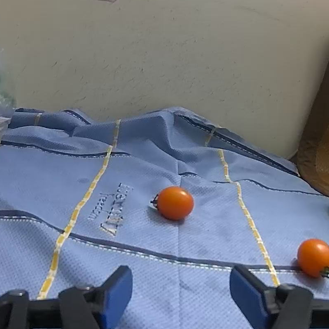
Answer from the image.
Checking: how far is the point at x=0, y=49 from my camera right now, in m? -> 0.394 m from the camera.
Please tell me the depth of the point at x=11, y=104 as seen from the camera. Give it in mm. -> Approximately 382 mm.
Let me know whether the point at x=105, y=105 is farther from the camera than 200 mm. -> yes
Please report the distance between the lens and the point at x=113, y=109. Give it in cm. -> Approximately 45.2 cm.
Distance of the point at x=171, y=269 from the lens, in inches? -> Depth: 7.9 in.
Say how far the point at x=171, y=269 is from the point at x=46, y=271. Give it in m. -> About 0.084 m, straight-line.
